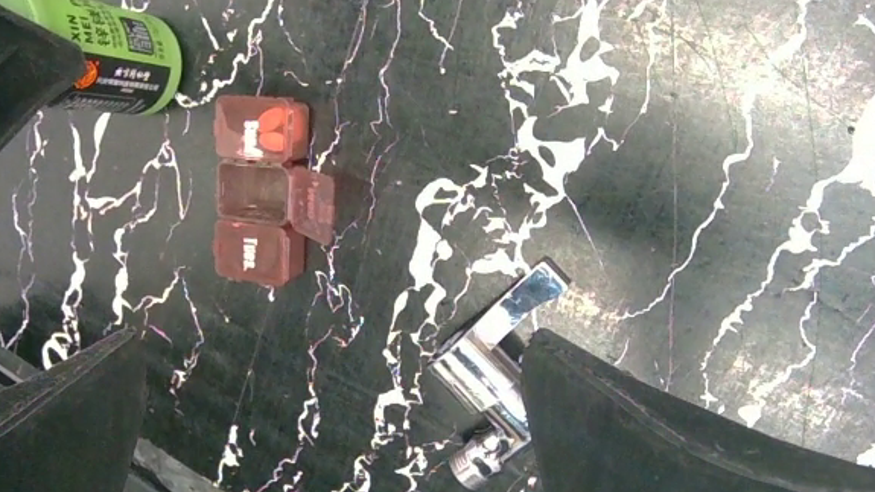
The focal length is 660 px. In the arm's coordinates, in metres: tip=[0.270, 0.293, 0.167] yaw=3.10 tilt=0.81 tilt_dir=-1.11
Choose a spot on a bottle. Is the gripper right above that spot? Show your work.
Bottle: at (127, 40)
Going straight down, the gripper lands at: (491, 245)
Error right in the picture: about -0.156 m
Error up in the picture: about 0.088 m
Picture right, in the arm's axes = (cos(yaw), sin(yaw)) = (cos(3.10), sin(3.10)) = (-0.999, 0.042)
Picture up, in the arm's axes = (-sin(yaw), cos(yaw)) = (-0.042, -0.999)
Move = error right * picture right + error up * picture up = -0.156 * (-0.999, 0.042) + 0.088 * (-0.042, -0.999) = (0.152, -0.094) m
New position = tip + move = (0.270, 0.293) + (0.152, -0.094) = (0.422, 0.199) m
Distance to move = sqrt(0.152^2 + (-0.094)^2) = 0.179 m
Lined up (within 0.02 m)? 0.179 >= 0.02, so no
